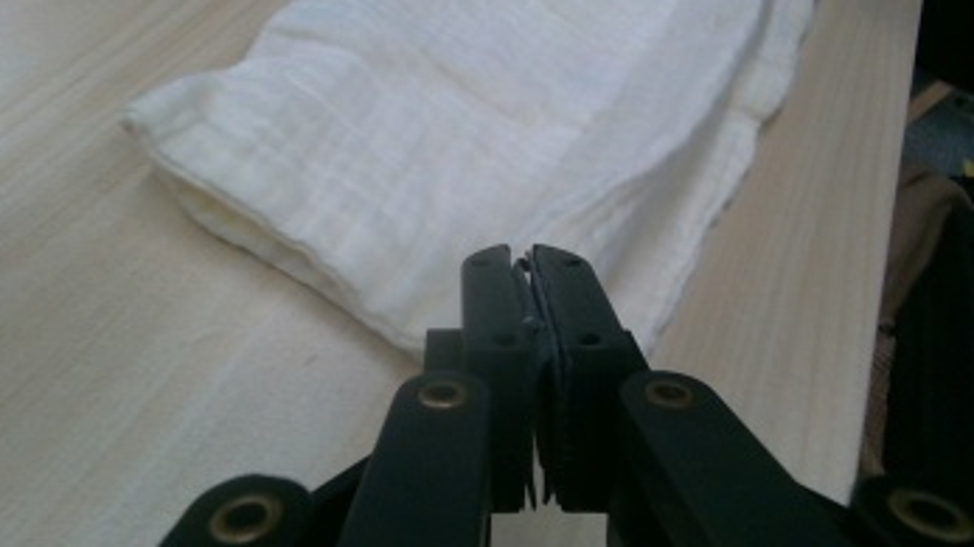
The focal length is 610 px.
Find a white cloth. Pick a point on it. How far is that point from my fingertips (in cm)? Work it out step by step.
Where the fingertips would meet: at (515, 298), depth ≈ 11.4 cm
White cloth: at (515, 85), depth ≈ 19.6 cm
Ahead = object depth − fingertip depth = 19.6 − 11.4 = 8.2 cm
Right of the fingertips ≈ 0.7 cm
Down from the fingertips ≈ -6.3 cm
Distance = √(ahead² + right² + down²) = √(8.2² + 0.7² + (-6.3)²) = 10.4 cm
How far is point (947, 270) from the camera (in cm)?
27.0
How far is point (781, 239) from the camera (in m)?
0.18
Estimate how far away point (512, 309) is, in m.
0.09
